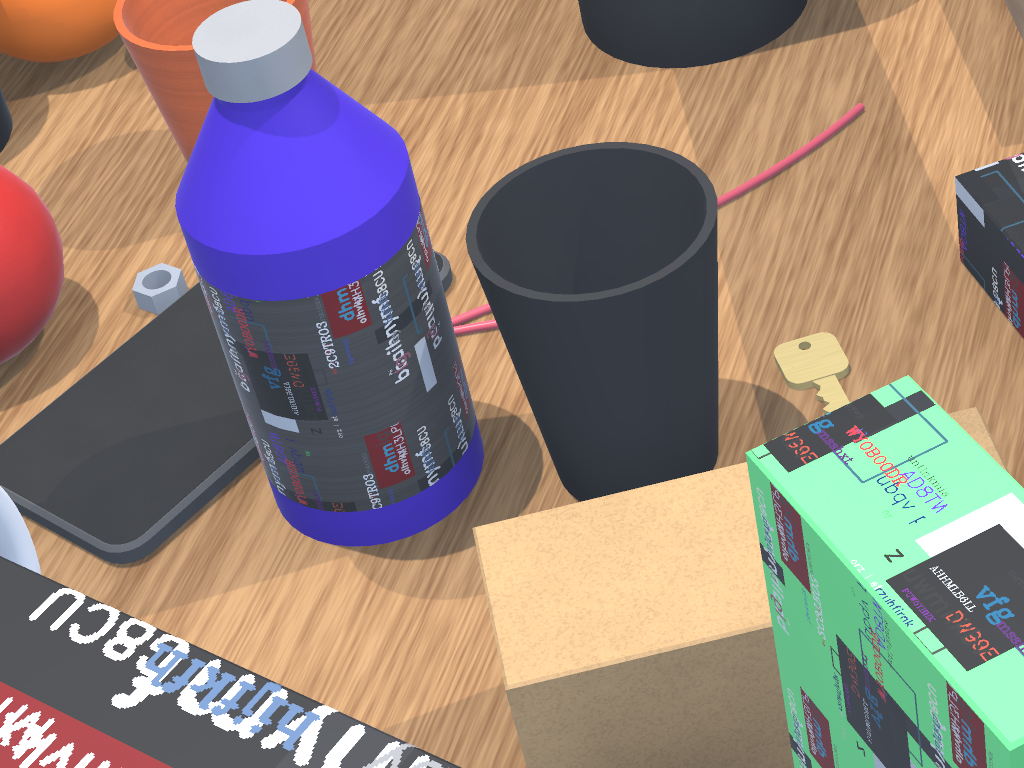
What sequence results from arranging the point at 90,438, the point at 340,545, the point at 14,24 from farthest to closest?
the point at 14,24
the point at 90,438
the point at 340,545

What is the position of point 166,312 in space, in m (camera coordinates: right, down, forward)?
(-0.118, -0.024, 0.794)

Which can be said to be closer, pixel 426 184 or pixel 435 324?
pixel 435 324

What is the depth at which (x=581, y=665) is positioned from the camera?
0.569m

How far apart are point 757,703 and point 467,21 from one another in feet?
1.323

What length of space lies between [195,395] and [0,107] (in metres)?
0.206

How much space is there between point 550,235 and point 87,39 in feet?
1.001

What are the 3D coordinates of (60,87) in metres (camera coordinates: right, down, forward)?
(-0.181, -0.119, 0.930)

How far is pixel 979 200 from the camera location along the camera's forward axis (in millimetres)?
717

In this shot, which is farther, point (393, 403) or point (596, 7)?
point (596, 7)

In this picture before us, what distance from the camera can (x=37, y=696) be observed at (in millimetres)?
375

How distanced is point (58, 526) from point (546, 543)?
0.195 metres

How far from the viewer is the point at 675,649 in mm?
569

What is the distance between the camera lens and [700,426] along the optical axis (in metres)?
0.680

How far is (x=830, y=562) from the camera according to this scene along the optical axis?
1.424ft

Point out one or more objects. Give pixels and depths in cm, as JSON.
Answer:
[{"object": "key", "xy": [815, 367], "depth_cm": 72.3}, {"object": "bottle", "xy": [324, 289], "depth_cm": 63.8}]

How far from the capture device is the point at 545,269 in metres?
0.692

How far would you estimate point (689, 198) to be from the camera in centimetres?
66.6
